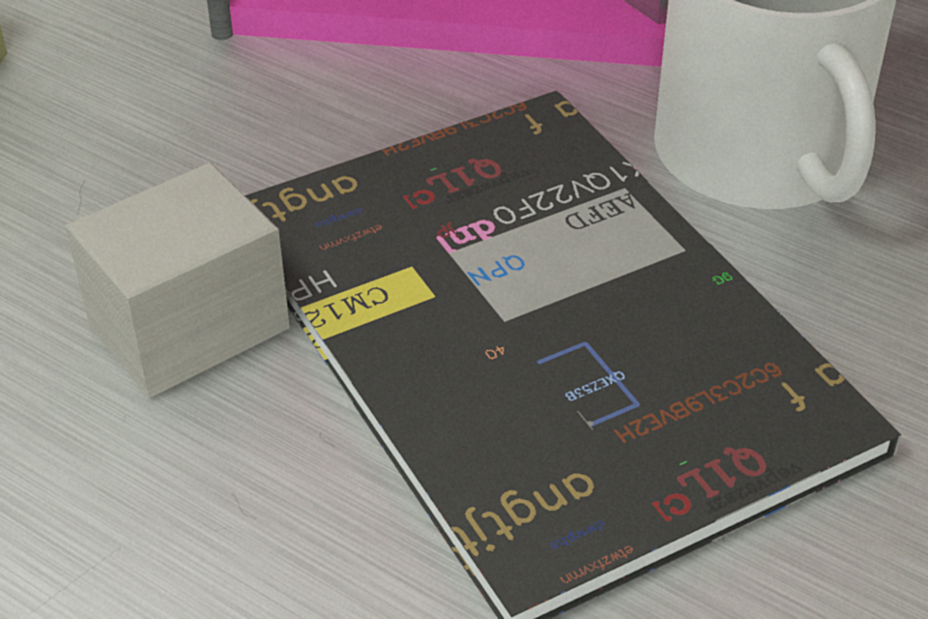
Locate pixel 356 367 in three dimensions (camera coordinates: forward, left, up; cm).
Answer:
(54.0, 3.7, -2.0)

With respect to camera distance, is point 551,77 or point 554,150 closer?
point 554,150

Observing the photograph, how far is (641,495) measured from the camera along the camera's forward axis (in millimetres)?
499

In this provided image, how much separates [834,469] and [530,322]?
0.386 feet

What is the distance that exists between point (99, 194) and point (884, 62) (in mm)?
346

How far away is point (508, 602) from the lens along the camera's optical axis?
1.540ft

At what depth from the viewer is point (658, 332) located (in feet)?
1.811

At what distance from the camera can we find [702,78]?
1.939 feet

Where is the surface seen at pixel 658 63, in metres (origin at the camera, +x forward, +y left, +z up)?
(0.687, -0.086, 0.109)

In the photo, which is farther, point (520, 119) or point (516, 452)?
point (520, 119)

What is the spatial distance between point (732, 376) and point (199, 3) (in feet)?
1.086

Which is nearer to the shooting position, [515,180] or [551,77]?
[515,180]

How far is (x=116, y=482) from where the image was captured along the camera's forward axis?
51.8cm

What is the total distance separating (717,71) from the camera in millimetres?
583

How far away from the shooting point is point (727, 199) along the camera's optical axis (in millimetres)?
619

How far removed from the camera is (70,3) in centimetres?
72.5

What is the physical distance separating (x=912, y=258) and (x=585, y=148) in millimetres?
135

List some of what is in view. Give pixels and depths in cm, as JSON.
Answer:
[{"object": "book", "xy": [558, 355], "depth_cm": 54.4}]
